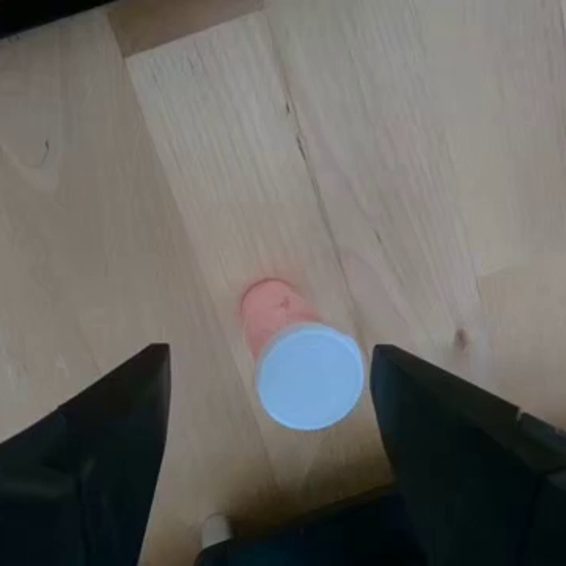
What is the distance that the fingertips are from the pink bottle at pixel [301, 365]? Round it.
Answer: It's 2 centimetres.
